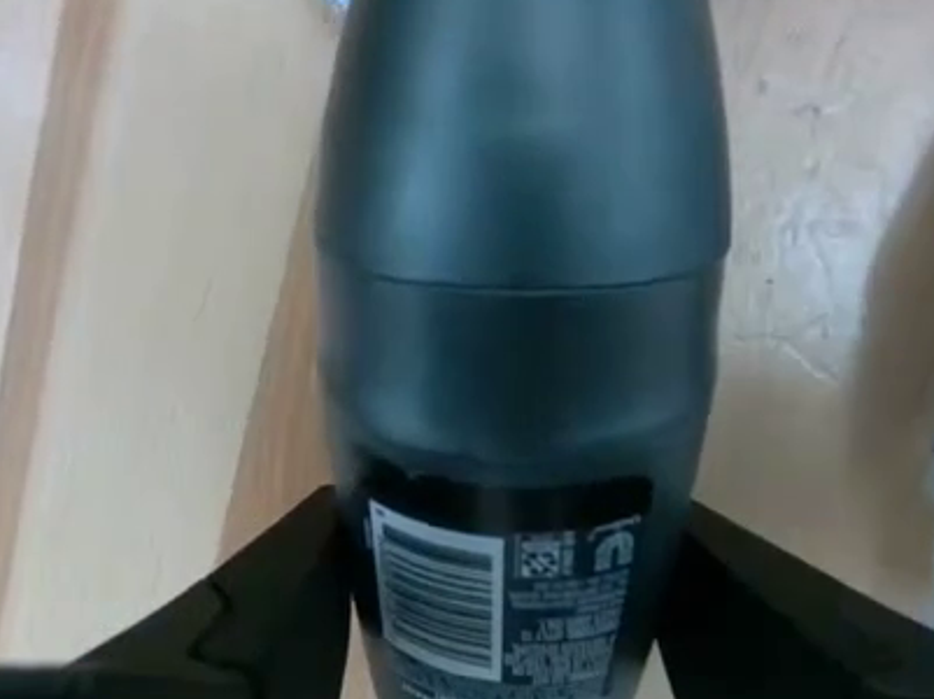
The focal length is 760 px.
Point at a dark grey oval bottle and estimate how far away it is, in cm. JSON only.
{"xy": [520, 318], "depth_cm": 6.3}
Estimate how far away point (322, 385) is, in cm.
8.0
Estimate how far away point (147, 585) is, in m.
0.127
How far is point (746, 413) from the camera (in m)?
0.106
